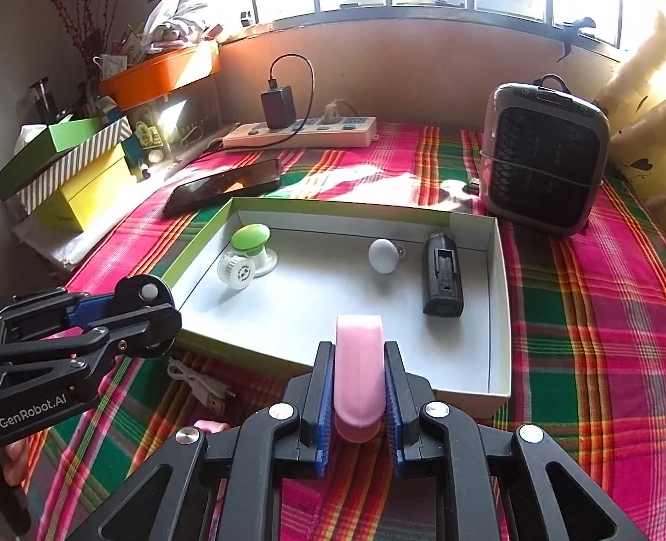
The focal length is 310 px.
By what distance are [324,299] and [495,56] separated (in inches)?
18.76

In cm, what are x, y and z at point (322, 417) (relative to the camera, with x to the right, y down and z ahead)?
(-0.3, 4.0, 7.8)

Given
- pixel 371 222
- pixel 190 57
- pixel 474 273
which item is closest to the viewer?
pixel 474 273

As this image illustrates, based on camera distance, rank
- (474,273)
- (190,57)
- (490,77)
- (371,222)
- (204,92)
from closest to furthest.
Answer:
(474,273) → (371,222) → (490,77) → (190,57) → (204,92)

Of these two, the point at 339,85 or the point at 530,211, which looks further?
the point at 339,85

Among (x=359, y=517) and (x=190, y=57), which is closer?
(x=359, y=517)

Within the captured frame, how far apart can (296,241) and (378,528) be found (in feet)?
0.75

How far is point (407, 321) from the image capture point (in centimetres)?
20.1

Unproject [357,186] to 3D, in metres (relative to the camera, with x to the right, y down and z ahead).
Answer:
(0.027, -0.092, 0.331)

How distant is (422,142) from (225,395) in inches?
16.32

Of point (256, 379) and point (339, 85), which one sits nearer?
point (256, 379)

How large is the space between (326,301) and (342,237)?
0.232ft

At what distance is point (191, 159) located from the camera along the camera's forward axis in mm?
518

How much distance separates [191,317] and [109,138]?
37.4 centimetres

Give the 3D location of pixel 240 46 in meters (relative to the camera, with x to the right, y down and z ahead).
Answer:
(-0.203, -0.471, 0.506)

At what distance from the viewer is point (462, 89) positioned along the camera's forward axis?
16.81 inches

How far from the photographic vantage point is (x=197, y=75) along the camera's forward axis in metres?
0.47

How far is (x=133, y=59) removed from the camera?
38.6 centimetres

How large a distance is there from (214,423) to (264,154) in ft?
1.32

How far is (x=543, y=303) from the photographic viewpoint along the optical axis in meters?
0.19

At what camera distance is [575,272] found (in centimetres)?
20.6

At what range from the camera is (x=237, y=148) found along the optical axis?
1.555 feet

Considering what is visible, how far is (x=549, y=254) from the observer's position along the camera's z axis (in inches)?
8.90
